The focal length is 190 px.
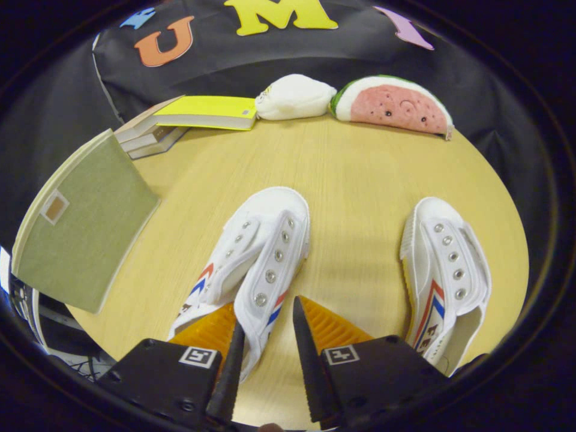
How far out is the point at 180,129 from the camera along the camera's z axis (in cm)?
45.7

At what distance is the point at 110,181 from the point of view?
0.596 feet

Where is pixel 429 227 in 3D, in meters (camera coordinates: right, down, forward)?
(0.143, 0.011, 0.154)

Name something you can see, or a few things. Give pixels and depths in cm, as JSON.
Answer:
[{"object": "plush watermelon slice", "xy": [394, 105], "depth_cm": 30.0}, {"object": "white soft toy", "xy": [294, 96], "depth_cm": 35.1}]

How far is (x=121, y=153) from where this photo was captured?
0.186 m

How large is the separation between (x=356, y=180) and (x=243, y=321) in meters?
0.243

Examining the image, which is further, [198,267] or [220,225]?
[220,225]

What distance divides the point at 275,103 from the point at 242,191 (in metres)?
0.273

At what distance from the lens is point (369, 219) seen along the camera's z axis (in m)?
0.215

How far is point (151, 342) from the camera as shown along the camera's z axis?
54mm

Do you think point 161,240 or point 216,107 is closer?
point 161,240

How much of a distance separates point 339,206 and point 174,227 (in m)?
0.234

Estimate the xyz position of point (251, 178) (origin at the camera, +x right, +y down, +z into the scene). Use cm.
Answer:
(-5.7, -6.8, 29.6)

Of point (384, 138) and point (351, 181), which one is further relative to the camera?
point (384, 138)

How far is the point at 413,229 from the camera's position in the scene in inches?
6.37

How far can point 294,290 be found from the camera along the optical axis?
6.88 inches

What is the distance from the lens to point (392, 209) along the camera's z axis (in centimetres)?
22.0

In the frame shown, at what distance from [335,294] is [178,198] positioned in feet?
0.963
